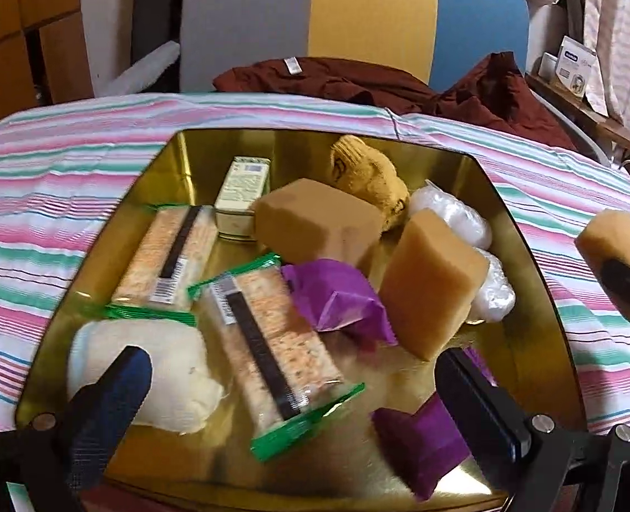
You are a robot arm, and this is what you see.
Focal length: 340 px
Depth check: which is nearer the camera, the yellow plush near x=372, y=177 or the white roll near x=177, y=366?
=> the white roll
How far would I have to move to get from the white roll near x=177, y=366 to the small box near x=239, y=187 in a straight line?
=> 0.154 m
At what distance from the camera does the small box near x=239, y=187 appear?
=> 0.253 m
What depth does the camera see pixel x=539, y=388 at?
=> 0.166 m
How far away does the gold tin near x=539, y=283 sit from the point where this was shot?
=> 0.186 m
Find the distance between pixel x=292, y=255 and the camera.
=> 0.219 m
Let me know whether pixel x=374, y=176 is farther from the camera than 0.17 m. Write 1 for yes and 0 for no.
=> 1
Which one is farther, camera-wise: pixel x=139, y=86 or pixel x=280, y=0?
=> pixel x=280, y=0
